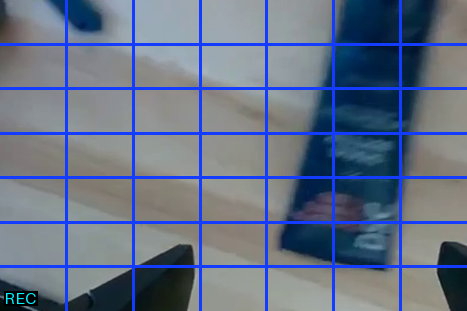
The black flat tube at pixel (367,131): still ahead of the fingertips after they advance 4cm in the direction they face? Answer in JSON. {"estimate": false}
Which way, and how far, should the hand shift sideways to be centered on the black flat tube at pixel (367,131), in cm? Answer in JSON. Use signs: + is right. {"right_cm": 1.3}
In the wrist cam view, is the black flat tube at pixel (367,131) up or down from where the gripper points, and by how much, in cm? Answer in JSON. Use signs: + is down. {"down_cm": -3.5}
